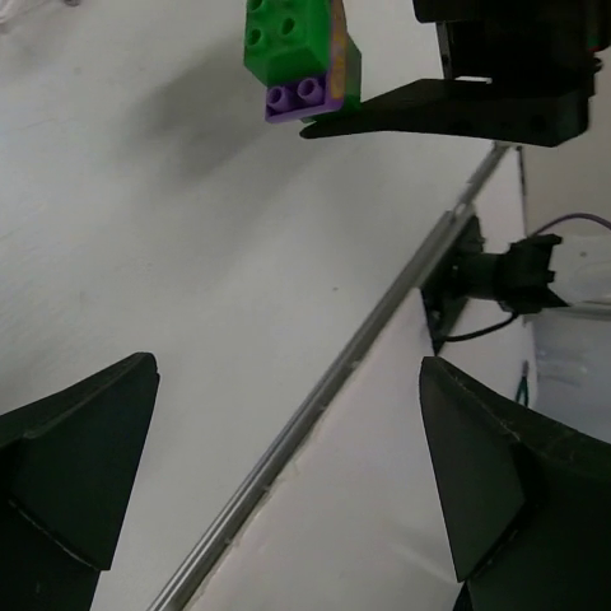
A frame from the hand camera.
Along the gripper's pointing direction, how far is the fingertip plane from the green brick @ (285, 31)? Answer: Approximately 0.132 m.
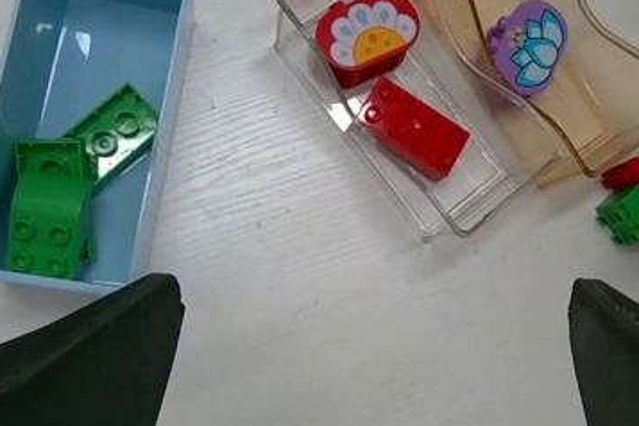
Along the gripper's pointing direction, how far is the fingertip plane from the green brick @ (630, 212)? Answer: Approximately 0.194 m.
